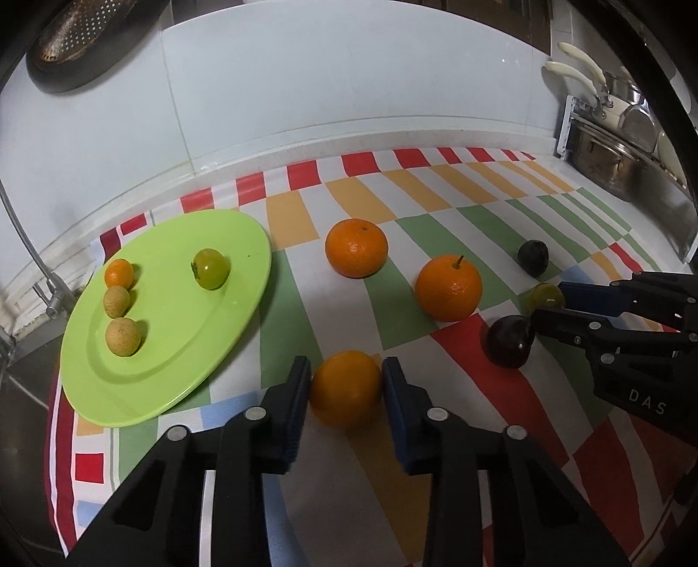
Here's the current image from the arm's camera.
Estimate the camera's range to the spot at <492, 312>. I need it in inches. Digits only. 6.1
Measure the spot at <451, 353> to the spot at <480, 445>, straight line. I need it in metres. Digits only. 0.076
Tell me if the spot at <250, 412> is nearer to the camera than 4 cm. no
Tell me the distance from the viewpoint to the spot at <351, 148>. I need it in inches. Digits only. 12.1
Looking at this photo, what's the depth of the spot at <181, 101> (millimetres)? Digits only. 199
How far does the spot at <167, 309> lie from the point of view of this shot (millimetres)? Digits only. 170
